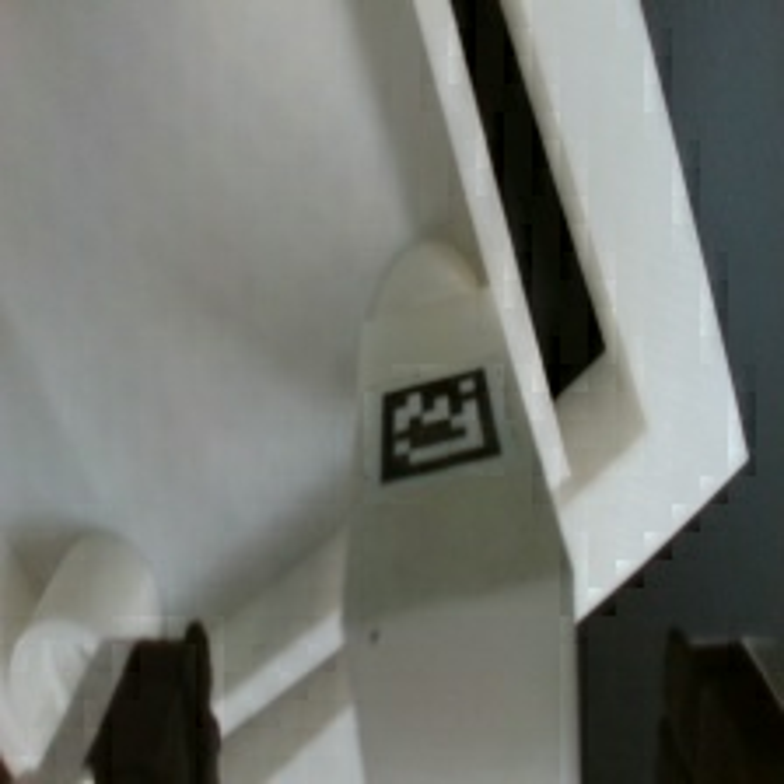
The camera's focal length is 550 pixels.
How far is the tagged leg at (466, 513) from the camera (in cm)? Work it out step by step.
Actual size ≈ 3.0 cm
Edges: (352, 520), (548, 509)
Size in the image = √((548 − 352)² + (520 − 509)²) = 196 px
Distance from the camera = focal length × actual size ÷ size in the image = 550 × 3.0 ÷ 196 = 8.4 cm
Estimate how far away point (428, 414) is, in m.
0.102
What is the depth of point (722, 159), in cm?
14.9
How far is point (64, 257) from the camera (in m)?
0.151
